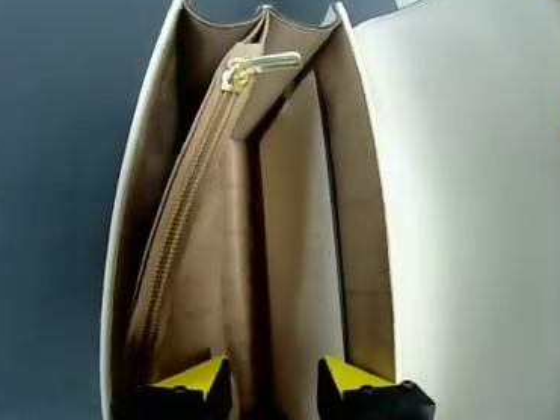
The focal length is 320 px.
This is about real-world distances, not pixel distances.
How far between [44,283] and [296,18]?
295mm

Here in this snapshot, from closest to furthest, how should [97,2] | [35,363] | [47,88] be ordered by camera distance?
[35,363], [47,88], [97,2]

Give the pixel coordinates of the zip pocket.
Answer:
(183, 216)

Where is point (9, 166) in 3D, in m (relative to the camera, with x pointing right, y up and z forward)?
(-0.155, 0.029, 0.135)

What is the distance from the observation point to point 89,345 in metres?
0.143

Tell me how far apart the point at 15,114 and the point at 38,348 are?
139mm

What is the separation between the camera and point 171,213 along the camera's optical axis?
0.090 metres

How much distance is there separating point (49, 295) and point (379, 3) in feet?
1.561

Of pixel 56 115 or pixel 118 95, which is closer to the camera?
pixel 56 115

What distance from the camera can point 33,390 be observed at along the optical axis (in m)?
0.118

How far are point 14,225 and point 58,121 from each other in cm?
6.7

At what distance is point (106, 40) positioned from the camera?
0.573ft

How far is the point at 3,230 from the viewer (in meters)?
0.128

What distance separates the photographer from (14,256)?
130 mm

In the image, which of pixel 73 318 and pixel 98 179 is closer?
pixel 73 318

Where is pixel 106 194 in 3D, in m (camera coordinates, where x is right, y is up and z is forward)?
(-0.099, 0.011, 0.164)

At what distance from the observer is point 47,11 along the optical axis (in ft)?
0.499

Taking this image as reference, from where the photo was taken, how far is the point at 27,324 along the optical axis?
0.126 m
